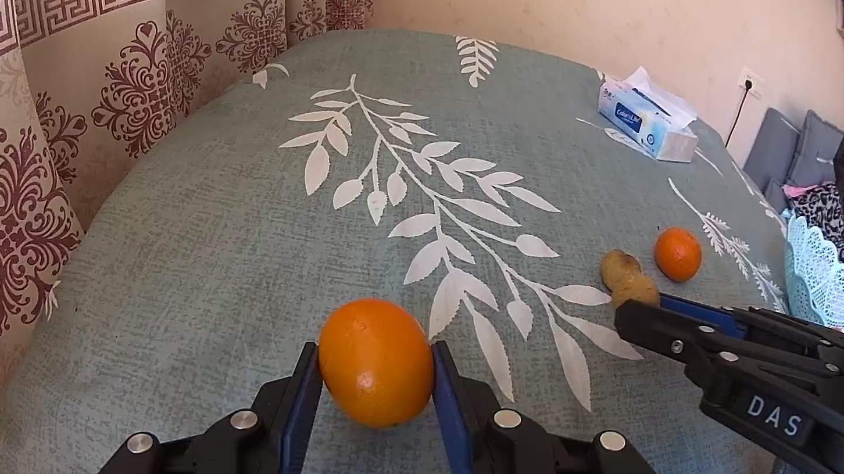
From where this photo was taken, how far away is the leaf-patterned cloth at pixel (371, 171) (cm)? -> 24.7 centimetres or so.
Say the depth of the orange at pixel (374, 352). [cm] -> About 10.2 centimetres from the camera.
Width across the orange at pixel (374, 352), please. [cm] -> About 3.5 centimetres across.
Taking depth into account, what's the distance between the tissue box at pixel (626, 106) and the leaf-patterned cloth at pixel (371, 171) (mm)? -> Approximately 348 millimetres.
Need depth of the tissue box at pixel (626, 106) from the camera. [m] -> Approximately 0.330 metres.
